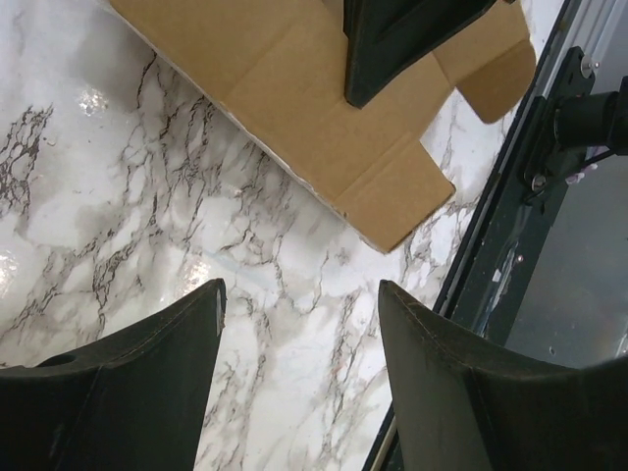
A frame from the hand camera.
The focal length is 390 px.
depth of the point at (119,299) 25.0 centimeters
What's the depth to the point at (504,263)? 48.4 centimeters
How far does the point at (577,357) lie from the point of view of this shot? 63.2 centimeters
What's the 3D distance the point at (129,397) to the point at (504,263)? 49.3 centimeters
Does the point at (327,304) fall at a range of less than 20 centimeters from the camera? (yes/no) no
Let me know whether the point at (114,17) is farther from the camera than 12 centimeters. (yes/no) yes
